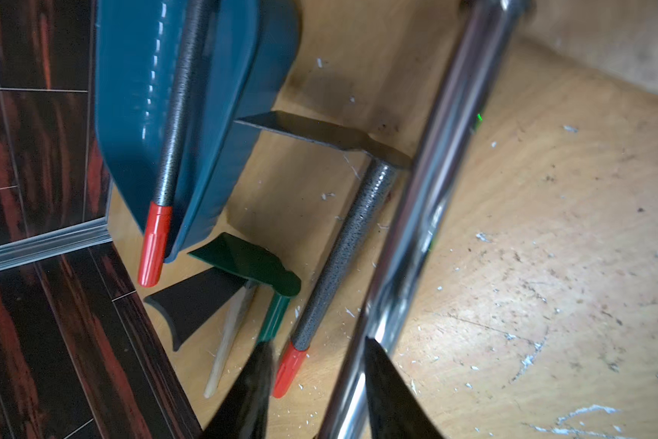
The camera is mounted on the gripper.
The wooden-handled hoe located at (195,303) closer than 50 cm to the fingertips? yep
Is the green-handled hoe located at (253,263) right of the gripper or left of it? left
What's the z-distance of the green-handled hoe located at (253,263) from the camera? 29.8 cm
